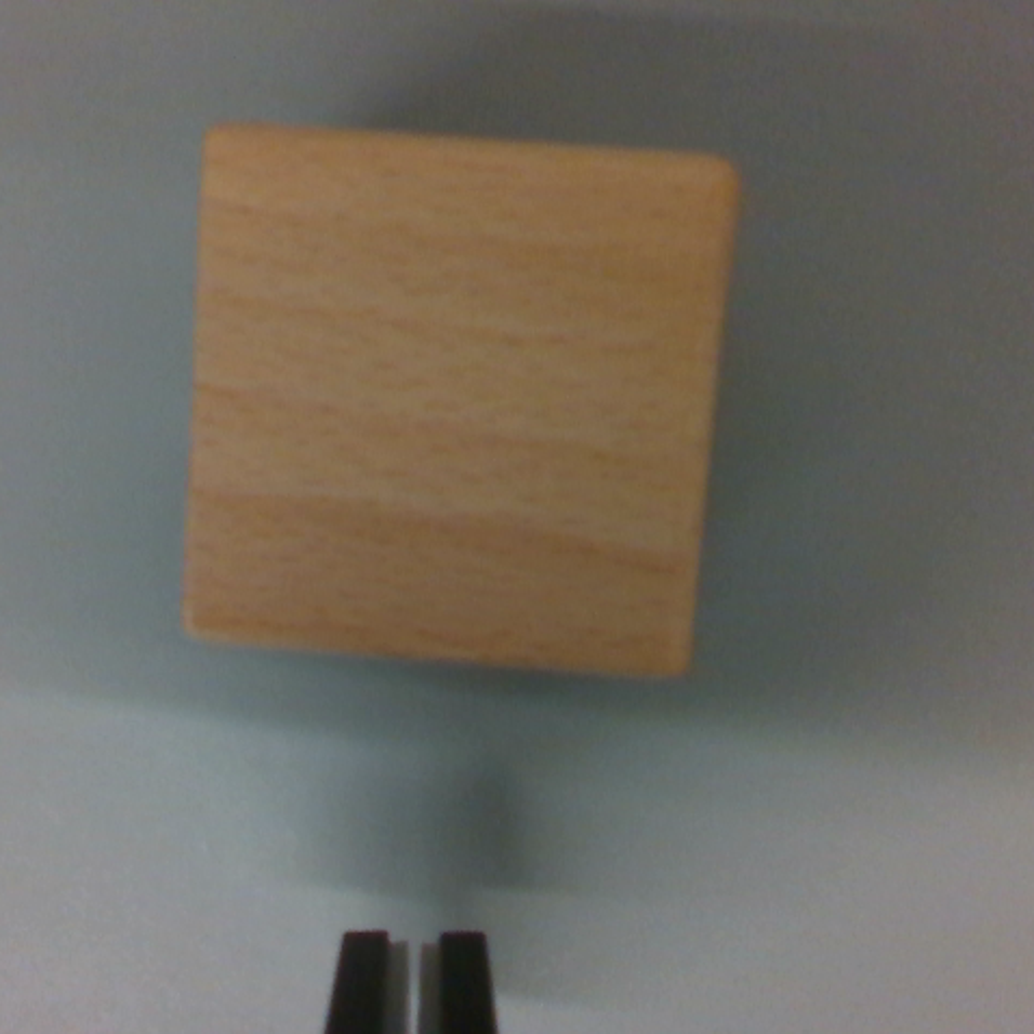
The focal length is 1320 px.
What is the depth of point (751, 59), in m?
0.146
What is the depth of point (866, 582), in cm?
15.3
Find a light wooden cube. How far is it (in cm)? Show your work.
Position in the image: (455, 373)
Endpoints: (437, 656), (473, 138)
Size in the image = sqrt((473 - 437)**2 + (656 - 138)**2) = 519 px
True size ~ 4.3 cm
Distance from the camera = focal length * true size / size in the image = 1320 * 4.3 / 519 = 10.9 cm
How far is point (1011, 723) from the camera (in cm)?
15.5
